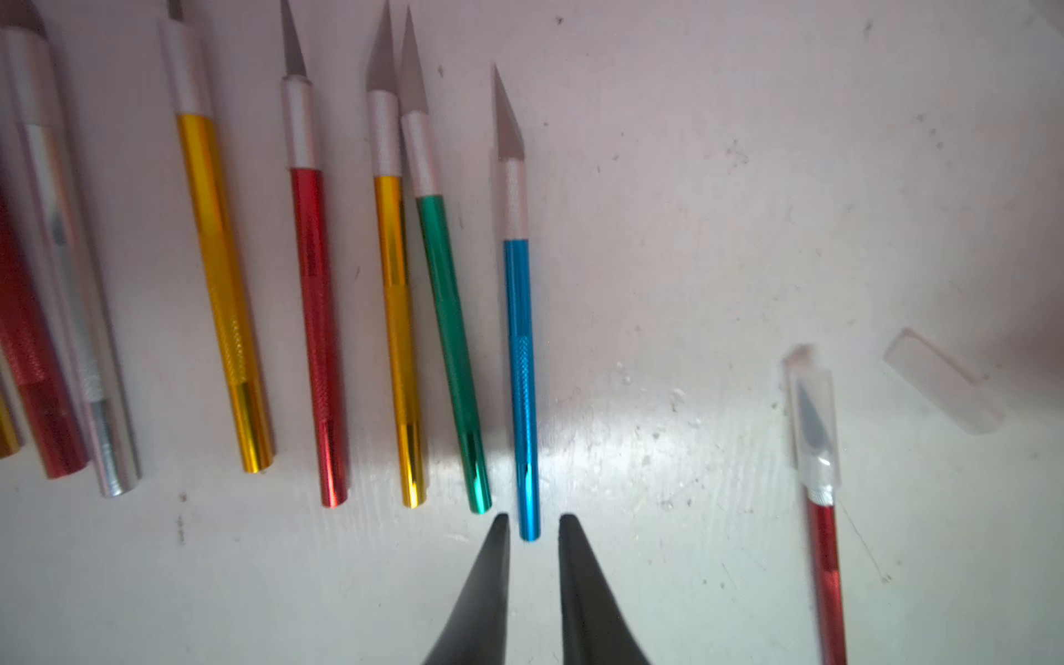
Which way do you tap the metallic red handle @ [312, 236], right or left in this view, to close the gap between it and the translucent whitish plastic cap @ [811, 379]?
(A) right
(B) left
A
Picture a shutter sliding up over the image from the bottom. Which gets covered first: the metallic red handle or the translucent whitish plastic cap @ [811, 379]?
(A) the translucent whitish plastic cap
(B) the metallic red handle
A
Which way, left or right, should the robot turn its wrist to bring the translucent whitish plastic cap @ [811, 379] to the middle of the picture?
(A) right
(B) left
A
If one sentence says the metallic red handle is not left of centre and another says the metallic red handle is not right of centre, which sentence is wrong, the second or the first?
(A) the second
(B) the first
B
